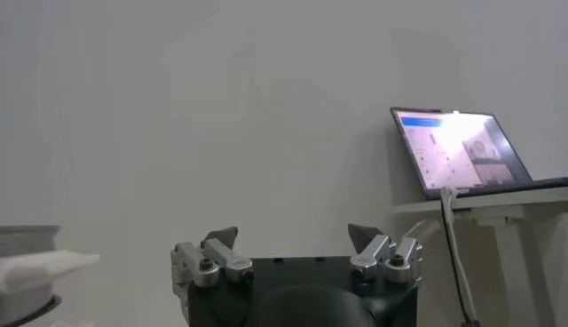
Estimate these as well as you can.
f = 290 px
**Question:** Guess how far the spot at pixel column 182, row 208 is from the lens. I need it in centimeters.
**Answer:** 59.4

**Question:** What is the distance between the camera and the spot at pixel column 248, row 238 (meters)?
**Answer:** 0.617

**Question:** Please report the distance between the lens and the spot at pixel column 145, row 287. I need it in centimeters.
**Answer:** 55.0

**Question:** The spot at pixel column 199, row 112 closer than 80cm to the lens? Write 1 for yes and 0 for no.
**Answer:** 1

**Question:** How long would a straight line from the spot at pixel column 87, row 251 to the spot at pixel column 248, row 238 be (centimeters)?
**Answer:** 29.9

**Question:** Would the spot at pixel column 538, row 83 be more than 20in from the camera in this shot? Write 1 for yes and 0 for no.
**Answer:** 1

